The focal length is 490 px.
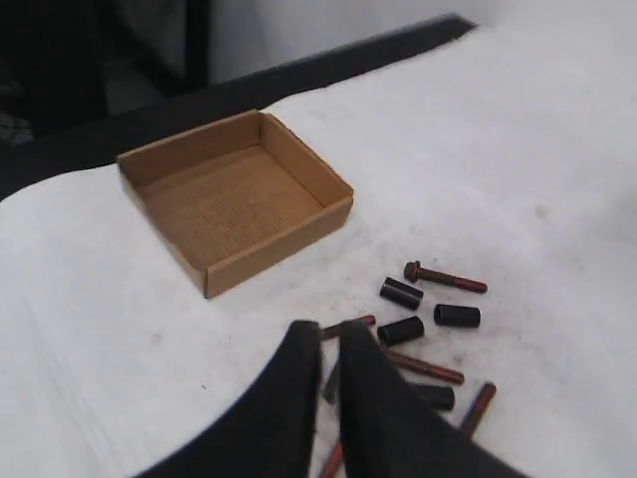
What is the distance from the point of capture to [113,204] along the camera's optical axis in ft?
1.495

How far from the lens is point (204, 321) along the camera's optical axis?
1.262 ft

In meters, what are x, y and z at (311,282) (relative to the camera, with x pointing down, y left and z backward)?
(0.056, 0.007, -0.425)

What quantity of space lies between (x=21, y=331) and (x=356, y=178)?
332mm

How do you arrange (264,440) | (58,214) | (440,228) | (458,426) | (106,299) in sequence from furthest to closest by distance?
(440,228)
(58,214)
(106,299)
(458,426)
(264,440)

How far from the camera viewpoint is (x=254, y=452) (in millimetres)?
66

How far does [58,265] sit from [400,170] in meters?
0.349

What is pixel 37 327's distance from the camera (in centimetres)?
36.3

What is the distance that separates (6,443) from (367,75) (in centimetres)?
57.1

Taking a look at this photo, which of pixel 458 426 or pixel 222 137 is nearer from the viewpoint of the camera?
pixel 458 426

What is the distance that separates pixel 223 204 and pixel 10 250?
0.178 m

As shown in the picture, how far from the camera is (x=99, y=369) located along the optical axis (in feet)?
1.138

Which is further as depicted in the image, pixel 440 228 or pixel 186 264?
pixel 440 228

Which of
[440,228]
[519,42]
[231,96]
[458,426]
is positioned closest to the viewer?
[458,426]

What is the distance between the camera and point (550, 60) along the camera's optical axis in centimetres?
76.1

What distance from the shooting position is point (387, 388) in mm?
85

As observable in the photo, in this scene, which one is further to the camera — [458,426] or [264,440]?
[458,426]

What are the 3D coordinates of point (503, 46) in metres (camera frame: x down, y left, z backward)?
(-0.278, -0.298, -0.803)

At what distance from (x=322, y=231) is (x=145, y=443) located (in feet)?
0.726

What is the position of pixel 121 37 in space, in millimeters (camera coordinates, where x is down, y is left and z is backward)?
(-714, 781, -1964)

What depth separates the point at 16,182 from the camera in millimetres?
461

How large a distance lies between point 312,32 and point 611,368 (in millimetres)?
978

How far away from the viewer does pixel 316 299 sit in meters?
0.413
